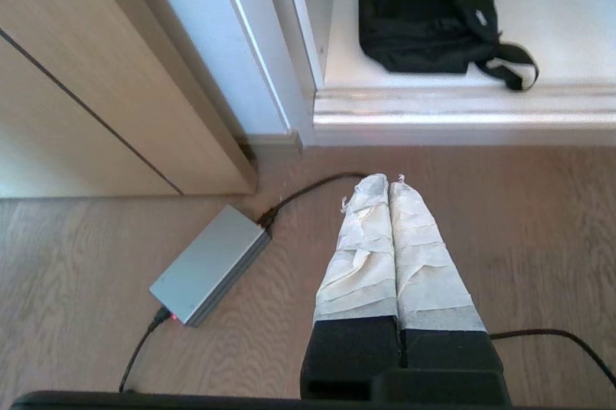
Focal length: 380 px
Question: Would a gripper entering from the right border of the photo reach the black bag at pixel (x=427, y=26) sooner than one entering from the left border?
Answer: Yes.

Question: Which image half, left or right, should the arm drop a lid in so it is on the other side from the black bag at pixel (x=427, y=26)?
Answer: Left.

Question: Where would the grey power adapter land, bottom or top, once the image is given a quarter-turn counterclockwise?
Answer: Bottom.

